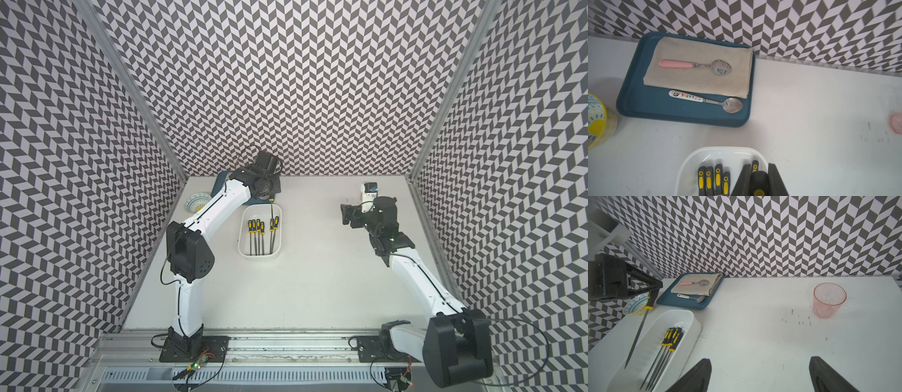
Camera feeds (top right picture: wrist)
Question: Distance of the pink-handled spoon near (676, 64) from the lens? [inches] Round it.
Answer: 12 inches

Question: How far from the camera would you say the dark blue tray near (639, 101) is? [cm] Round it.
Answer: 28 centimetres

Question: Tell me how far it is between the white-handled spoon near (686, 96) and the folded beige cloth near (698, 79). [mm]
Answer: 52 millimetres

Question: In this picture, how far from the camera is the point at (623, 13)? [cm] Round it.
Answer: 28 centimetres

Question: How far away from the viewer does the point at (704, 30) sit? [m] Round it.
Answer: 0.30 metres

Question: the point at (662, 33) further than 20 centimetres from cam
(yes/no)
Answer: yes

